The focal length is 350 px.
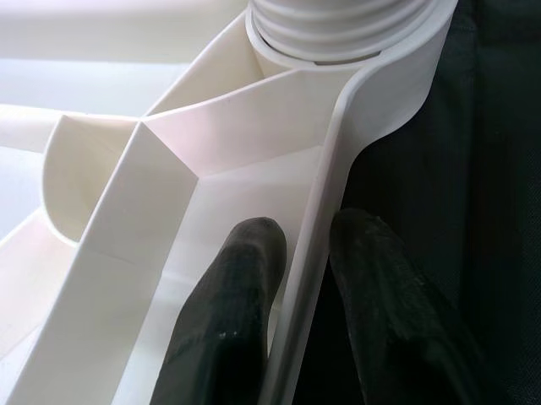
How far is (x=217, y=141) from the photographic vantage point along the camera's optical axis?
131 mm

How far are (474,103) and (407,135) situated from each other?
2.9 centimetres

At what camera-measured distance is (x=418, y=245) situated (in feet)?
0.366

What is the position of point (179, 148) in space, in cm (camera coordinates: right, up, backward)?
(-3.7, 1.9, -13.3)

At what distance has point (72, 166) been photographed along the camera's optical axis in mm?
138

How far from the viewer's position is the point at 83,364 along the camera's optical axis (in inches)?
4.25

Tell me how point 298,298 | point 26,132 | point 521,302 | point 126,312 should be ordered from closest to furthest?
point 298,298 → point 521,302 → point 126,312 → point 26,132

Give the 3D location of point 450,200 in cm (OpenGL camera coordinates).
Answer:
(5.8, 0.0, -11.5)

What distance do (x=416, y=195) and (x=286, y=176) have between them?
4.8cm

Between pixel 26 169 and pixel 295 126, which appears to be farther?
pixel 26 169

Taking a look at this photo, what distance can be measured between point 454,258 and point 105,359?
117 mm

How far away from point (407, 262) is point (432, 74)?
8.1 cm

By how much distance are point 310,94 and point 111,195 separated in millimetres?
73

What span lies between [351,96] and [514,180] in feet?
0.213

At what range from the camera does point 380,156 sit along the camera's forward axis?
5.10 inches

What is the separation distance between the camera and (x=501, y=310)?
0.098 metres

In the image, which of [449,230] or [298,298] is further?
[449,230]

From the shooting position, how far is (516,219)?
0.109 metres

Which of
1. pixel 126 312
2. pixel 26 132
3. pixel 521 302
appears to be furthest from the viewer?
pixel 26 132

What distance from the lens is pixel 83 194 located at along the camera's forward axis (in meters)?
0.138

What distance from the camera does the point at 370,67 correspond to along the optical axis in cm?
9.7

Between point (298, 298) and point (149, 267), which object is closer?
point (298, 298)

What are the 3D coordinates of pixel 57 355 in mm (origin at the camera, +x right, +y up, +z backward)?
(-64, -46, -101)
